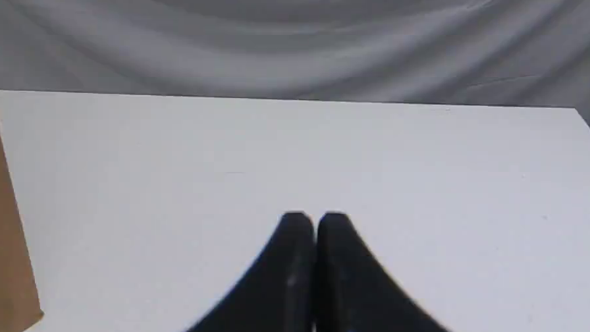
[INFO] straight-line distance pixel 542,136 to pixel 88,187 (m): 0.437
[INFO] pixel 88,187 distance to camera (m): 0.535
[INFO] pixel 483,161 depth (from camera) (m): 0.560
[INFO] farther from camera (pixel 285,190 vs pixel 573,35): pixel 573,35
